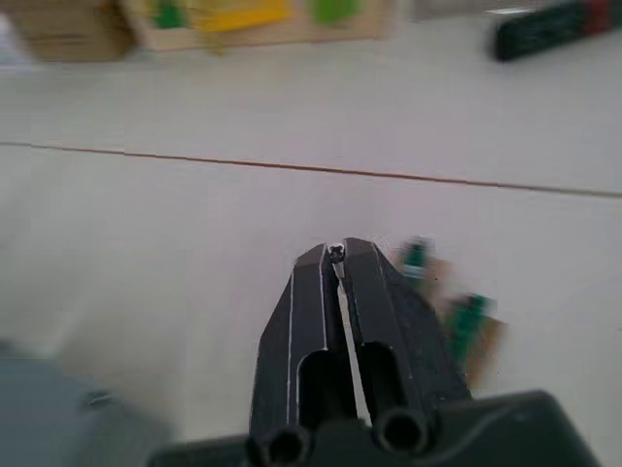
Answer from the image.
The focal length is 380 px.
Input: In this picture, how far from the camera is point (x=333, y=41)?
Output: approx. 39 cm
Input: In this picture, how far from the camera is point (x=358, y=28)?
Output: approx. 37 cm
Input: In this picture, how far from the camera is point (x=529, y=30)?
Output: approx. 29 cm
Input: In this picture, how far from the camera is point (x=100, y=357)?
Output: approx. 18 cm
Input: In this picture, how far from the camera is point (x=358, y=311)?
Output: approx. 7 cm
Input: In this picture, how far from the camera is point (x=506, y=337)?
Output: approx. 17 cm
